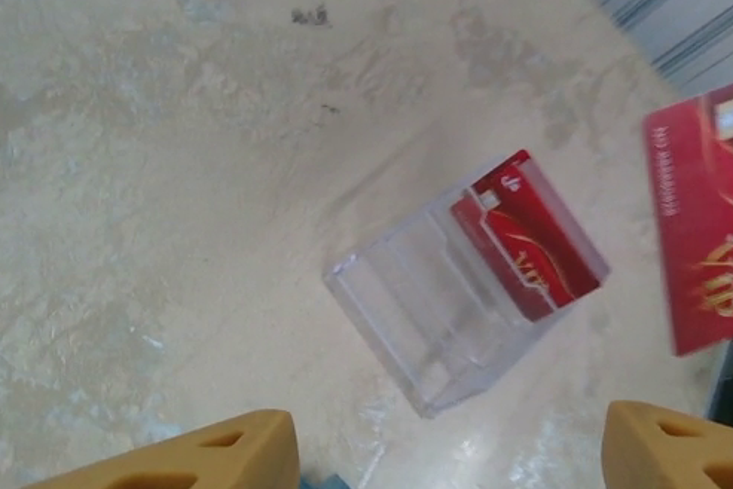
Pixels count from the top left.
**Question:** need to line up on the red credit card @ column 732, row 150, how much each way
[A] right by 8 centimeters and up by 2 centimeters
[B] left by 8 centimeters and up by 2 centimeters
**Answer:** A

